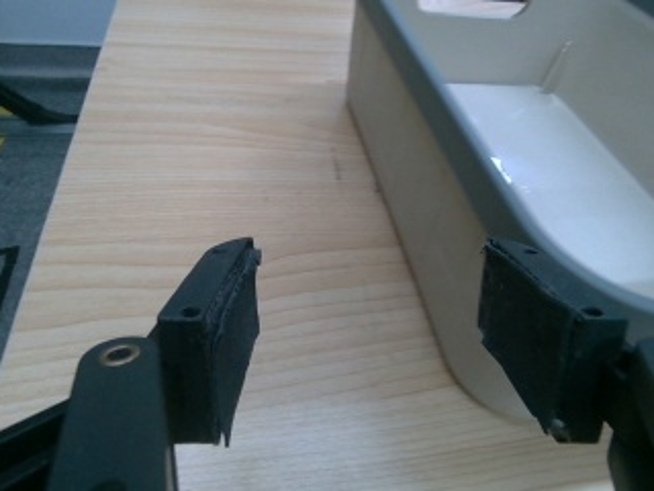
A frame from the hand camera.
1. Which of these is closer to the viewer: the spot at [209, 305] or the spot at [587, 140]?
the spot at [209, 305]
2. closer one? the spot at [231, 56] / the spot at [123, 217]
the spot at [123, 217]
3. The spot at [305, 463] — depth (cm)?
15.5 cm
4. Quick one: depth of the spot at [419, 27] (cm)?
30.6 cm
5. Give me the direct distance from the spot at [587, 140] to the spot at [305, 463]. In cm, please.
29.1 cm
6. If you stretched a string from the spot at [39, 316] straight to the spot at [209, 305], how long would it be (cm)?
14.4 cm
